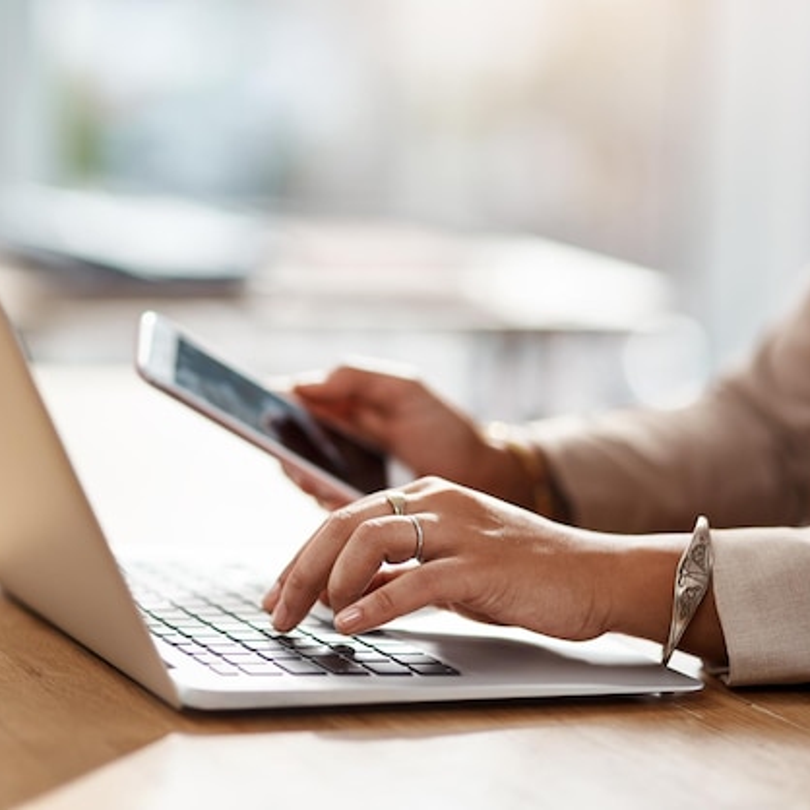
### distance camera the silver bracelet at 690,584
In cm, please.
~109.6 centimetres

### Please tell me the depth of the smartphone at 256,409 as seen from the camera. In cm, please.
~125.9 centimetres

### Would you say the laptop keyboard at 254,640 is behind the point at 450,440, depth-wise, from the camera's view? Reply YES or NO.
NO

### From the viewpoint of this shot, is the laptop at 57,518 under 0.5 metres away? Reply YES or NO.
NO

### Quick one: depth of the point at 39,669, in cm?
~107.9 centimetres

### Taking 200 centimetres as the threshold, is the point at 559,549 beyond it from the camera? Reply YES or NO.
NO

